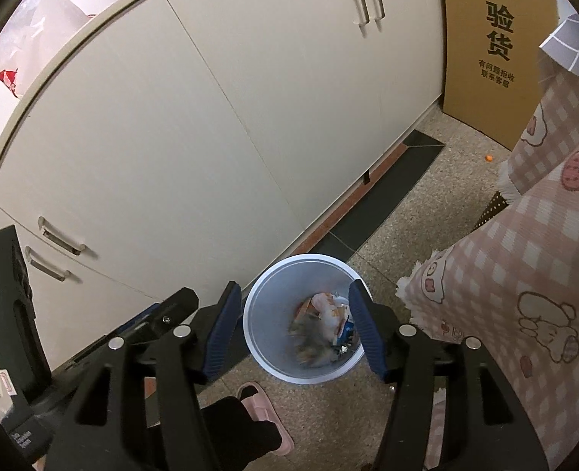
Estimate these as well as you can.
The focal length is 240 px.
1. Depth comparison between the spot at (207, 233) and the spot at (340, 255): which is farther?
the spot at (340, 255)
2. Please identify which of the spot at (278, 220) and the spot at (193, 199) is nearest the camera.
the spot at (193, 199)
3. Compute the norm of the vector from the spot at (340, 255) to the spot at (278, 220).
24.3 cm
